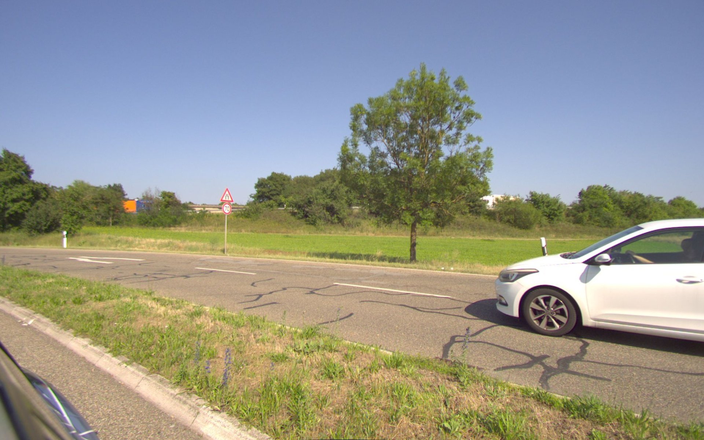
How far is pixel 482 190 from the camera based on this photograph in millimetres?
12309

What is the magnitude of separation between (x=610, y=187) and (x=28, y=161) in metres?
91.4

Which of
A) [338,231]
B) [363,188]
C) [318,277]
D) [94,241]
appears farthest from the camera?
[338,231]

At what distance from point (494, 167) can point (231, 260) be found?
35.9 feet

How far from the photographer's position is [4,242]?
34002 mm

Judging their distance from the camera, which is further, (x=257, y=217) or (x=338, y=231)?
(x=257, y=217)

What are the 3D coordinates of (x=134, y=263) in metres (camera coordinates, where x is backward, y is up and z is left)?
(-15.15, -1.78, 8.79)

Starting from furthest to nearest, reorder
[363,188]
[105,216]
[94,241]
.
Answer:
1. [105,216]
2. [94,241]
3. [363,188]

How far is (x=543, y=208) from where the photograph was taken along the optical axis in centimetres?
6615

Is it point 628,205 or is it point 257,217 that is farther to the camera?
point 628,205

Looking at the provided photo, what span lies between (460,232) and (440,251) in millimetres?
32178

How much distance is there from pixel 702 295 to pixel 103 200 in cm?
7322

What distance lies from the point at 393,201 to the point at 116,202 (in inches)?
2563

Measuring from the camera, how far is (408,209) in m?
14.7

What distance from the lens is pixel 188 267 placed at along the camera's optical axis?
13.2 m

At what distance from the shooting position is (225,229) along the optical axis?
57.6 m

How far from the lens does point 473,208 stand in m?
13.1

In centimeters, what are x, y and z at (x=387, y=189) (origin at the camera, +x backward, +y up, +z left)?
(-1421, 112, -159)

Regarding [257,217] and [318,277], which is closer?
[318,277]

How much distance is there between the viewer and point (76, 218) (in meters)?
31.6

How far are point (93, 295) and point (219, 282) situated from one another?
9.58 feet

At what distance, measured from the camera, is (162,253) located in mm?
20031

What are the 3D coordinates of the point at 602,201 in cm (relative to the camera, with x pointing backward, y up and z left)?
(-6674, 301, -4680)
